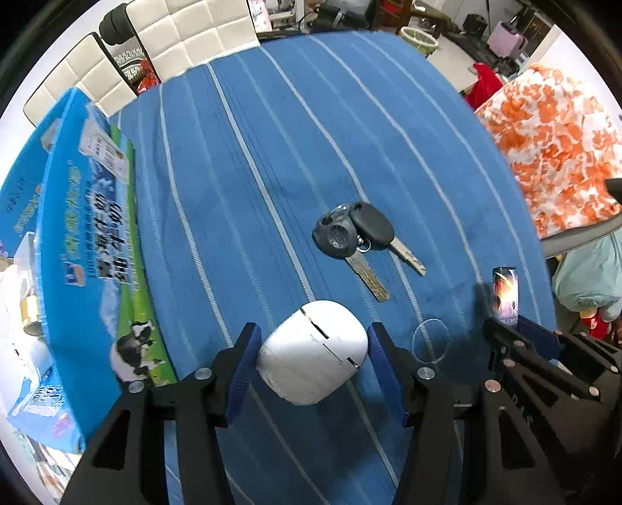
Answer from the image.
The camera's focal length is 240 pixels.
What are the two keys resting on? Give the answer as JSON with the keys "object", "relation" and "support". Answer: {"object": "two keys", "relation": "on", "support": "blue striped tablecloth"}
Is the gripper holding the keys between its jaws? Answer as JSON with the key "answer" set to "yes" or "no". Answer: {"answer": "no"}
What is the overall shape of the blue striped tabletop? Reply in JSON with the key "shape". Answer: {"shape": "round"}
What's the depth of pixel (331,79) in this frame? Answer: 0.190 m.
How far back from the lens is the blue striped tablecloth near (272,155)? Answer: 0.176 m.
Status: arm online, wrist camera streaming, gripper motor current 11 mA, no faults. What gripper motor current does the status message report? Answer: 11 mA
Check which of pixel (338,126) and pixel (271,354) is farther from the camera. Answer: Pixel (338,126).
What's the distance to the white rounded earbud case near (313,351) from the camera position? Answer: 0.099 m.
